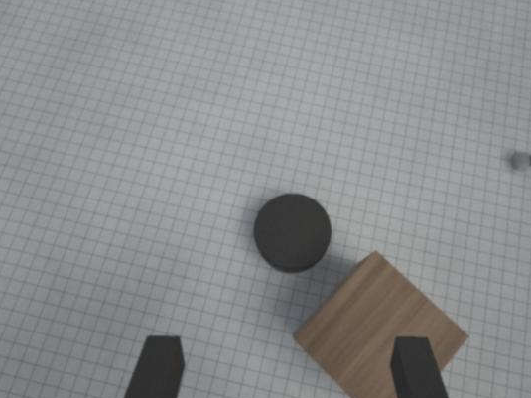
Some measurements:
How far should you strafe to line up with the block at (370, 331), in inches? 1.5 in right
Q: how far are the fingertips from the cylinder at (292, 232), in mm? 108 mm
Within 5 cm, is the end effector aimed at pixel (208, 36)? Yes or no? No
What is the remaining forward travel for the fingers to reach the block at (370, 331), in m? 0.041 m
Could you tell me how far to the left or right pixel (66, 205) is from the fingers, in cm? 14.4 cm left
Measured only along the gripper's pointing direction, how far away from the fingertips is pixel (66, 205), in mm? 134 mm
